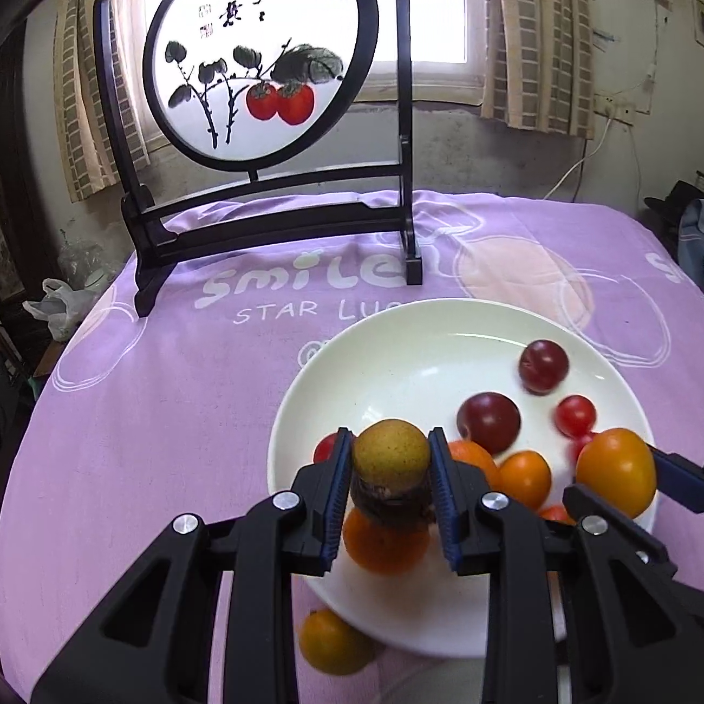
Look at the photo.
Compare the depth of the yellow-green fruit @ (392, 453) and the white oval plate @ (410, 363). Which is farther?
white oval plate

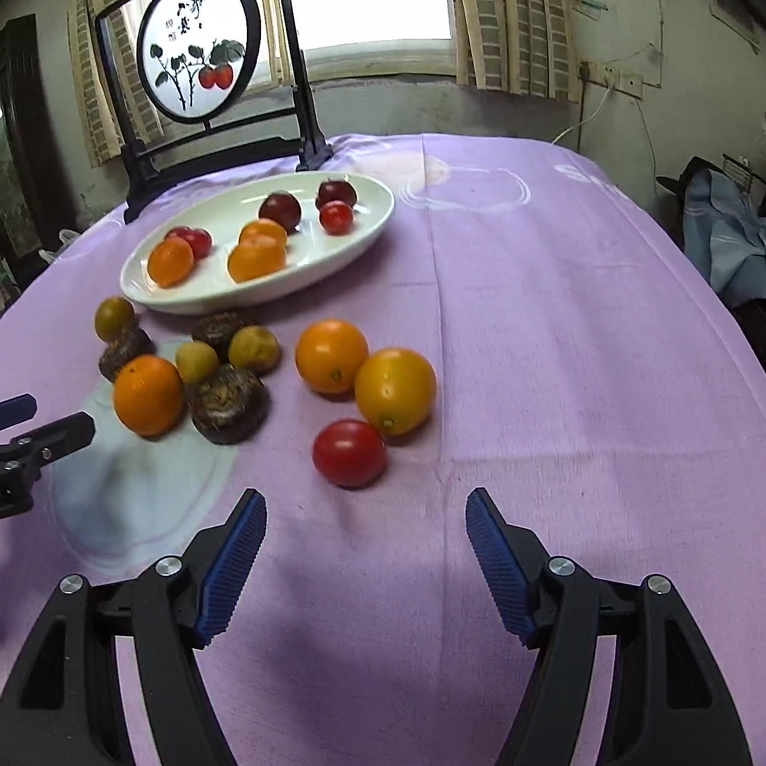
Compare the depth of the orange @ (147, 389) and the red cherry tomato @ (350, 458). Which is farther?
orange

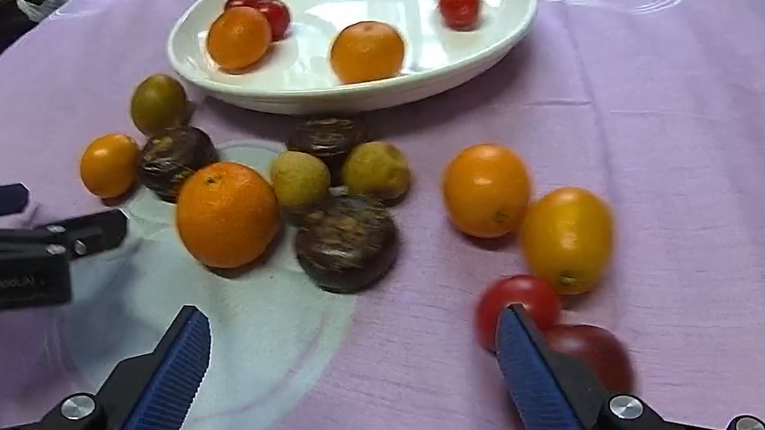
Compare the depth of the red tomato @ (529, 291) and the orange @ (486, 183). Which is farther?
orange

